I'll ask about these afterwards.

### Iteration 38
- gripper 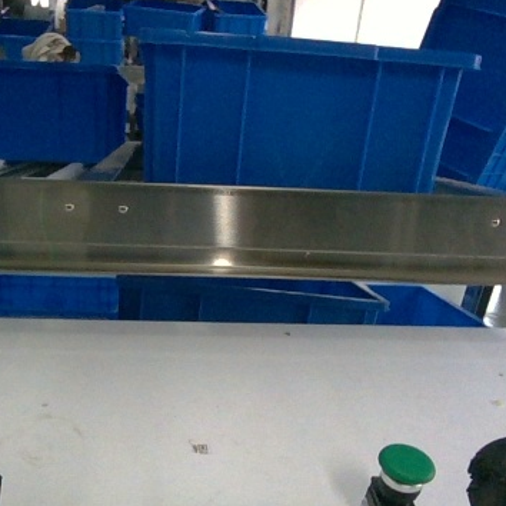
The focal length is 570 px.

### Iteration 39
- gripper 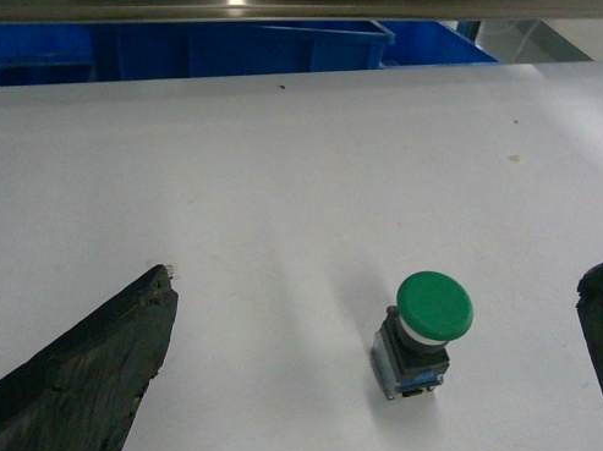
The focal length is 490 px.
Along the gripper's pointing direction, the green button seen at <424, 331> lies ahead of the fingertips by 7.9 centimetres.
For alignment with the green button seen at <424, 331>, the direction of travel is right.
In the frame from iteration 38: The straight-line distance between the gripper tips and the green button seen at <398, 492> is 32.2 centimetres.
